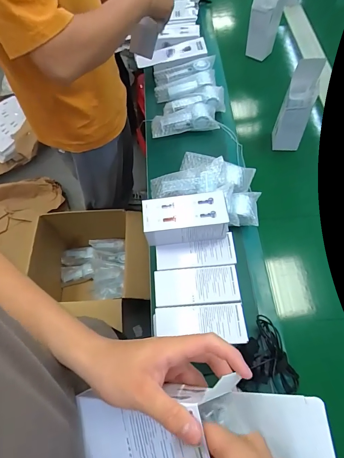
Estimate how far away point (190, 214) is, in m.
0.557
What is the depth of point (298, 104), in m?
0.775
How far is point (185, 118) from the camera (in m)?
0.911
